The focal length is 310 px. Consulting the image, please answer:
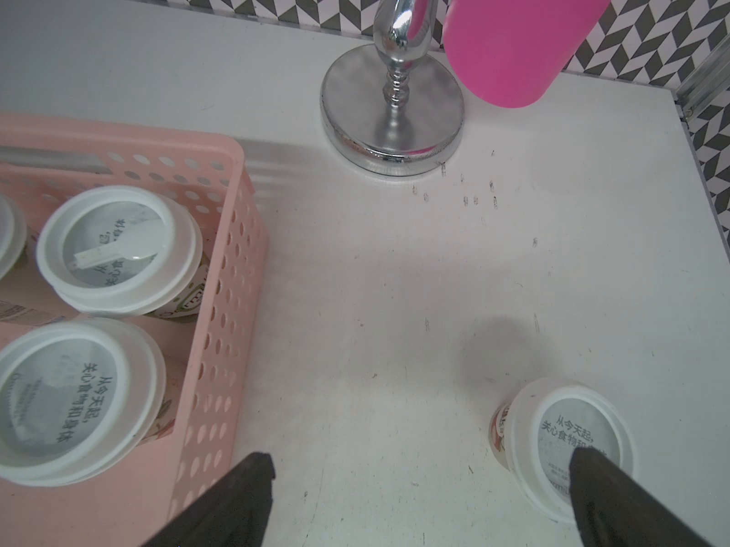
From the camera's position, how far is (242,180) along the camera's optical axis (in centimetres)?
20.5

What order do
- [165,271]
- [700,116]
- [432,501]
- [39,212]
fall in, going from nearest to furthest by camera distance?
1. [165,271]
2. [432,501]
3. [39,212]
4. [700,116]

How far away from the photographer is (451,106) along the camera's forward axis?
0.320m

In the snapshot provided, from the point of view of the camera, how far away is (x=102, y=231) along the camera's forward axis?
0.630 feet

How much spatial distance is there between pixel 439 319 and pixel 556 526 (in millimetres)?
164

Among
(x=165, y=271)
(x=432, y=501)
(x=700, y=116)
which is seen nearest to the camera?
(x=165, y=271)

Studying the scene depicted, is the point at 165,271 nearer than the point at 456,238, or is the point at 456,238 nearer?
the point at 165,271

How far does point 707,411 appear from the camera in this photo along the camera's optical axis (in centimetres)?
23.5

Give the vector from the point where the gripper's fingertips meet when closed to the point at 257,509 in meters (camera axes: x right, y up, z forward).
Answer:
(-0.045, -0.007, -0.004)

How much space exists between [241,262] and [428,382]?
160 mm

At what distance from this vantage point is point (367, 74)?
12.99 inches

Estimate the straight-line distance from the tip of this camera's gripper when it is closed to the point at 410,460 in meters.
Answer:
0.147

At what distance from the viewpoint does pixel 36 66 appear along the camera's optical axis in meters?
0.336

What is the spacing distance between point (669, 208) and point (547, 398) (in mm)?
314

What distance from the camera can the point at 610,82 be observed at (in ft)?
1.256

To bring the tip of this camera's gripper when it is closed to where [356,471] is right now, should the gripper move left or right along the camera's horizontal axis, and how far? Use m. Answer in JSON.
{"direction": "left", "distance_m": 0.021}

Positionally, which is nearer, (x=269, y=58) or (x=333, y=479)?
(x=333, y=479)

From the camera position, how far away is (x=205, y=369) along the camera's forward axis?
0.543 feet

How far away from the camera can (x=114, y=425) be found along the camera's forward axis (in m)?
0.151

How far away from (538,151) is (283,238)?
0.289m

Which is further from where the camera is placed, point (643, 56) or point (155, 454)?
point (643, 56)

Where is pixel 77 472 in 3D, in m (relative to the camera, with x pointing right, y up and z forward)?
(-0.127, -0.083, 0.149)

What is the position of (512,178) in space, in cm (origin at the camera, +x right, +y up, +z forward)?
(15.9, 9.5, 31.5)

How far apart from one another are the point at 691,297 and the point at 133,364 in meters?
0.456

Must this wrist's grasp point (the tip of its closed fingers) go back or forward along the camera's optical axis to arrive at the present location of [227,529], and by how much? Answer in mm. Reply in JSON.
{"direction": "back", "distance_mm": 17}

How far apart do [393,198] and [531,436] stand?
21.7cm

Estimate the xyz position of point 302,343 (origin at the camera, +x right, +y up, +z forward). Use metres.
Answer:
(-0.047, -0.052, 0.245)
